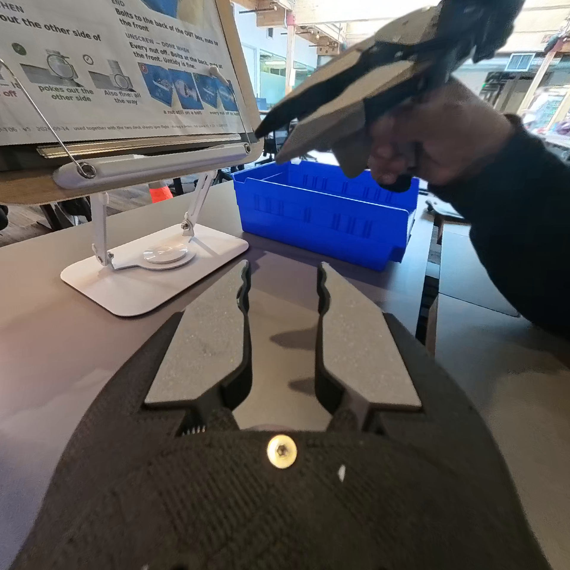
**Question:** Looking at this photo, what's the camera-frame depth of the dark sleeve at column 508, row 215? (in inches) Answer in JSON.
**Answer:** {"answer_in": 8.8}

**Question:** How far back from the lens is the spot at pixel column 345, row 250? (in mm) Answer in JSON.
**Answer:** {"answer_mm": 376}

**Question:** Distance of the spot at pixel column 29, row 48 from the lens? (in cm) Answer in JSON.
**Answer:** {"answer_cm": 16.7}

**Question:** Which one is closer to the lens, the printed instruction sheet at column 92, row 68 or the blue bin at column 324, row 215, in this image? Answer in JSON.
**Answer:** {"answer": "printed instruction sheet"}

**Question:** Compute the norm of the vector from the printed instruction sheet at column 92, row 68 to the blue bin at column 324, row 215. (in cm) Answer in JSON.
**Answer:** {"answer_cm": 28.0}

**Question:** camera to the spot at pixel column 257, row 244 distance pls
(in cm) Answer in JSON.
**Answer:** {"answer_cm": 42.4}

